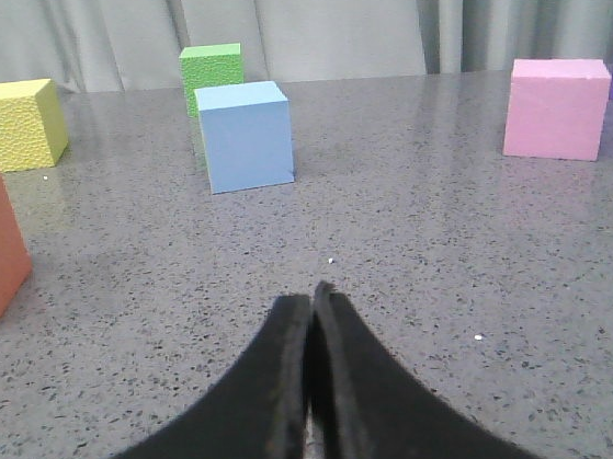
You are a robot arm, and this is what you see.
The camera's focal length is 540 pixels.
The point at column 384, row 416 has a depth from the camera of 0.07 meters.
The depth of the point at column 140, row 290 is 0.28 meters.
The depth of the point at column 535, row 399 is 0.20 meters.
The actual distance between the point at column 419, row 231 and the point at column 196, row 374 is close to 0.15 meters.
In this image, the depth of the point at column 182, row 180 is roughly 0.40 meters.
